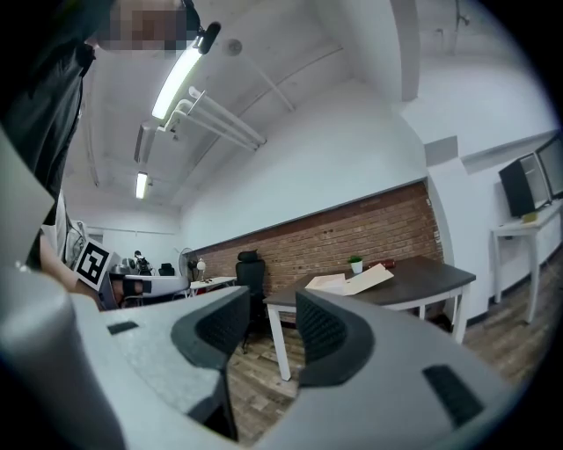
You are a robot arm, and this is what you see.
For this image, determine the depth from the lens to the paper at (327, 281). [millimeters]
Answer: It's 949 millimeters away.
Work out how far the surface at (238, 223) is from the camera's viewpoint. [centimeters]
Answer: Approximately 211.5 centimeters.
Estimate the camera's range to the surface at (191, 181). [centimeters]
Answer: Maybe 298.9 centimeters.
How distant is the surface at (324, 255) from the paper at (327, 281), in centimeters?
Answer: I'd say 51.2 centimeters.
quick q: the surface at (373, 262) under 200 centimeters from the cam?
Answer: yes
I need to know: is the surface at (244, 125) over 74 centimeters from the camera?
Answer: yes
